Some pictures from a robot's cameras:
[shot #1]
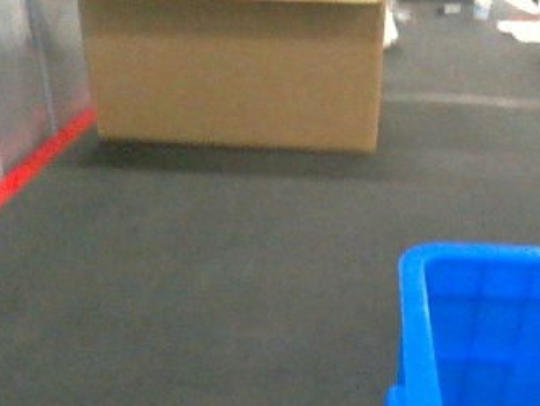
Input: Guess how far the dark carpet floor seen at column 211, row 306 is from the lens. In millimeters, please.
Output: Roughly 658 mm
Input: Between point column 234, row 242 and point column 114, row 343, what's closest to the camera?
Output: Point column 114, row 343
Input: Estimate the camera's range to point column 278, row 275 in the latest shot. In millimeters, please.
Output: Roughly 714 mm
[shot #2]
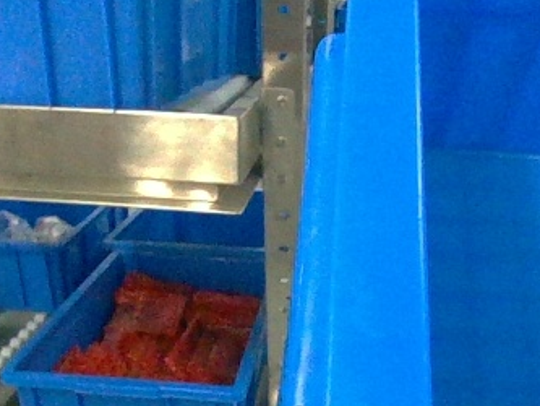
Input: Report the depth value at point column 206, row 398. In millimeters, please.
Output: Roughly 869 mm
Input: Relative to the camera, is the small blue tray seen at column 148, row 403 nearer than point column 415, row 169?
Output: No
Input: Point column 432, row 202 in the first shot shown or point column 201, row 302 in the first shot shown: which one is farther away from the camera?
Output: Point column 432, row 202 in the first shot shown
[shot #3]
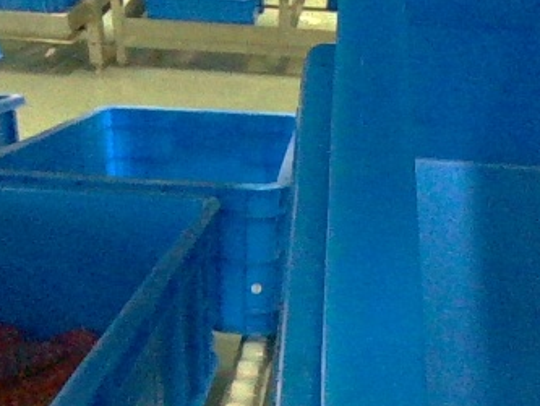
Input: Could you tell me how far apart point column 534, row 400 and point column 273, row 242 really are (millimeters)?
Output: Roughly 404 mm
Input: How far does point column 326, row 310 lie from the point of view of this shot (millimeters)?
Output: Roughly 96 mm
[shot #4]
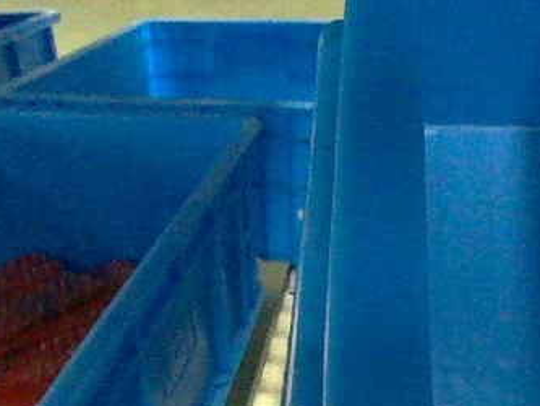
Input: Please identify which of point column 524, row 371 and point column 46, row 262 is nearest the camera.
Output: Point column 524, row 371
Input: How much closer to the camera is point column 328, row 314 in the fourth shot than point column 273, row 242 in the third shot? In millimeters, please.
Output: 540 mm
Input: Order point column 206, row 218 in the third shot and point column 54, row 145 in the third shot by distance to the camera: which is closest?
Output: Point column 206, row 218 in the third shot
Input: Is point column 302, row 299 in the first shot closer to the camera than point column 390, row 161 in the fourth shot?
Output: No
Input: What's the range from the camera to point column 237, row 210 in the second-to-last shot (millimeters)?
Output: Roughly 626 mm
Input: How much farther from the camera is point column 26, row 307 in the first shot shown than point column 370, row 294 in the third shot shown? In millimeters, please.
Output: 567 mm
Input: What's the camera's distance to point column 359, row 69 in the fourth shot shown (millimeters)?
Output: Roughly 132 mm
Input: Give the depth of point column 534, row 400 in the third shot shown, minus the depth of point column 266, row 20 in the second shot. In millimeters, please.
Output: -447 mm
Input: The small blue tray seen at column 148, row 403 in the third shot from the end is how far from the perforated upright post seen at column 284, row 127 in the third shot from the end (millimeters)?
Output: Roughly 439 mm
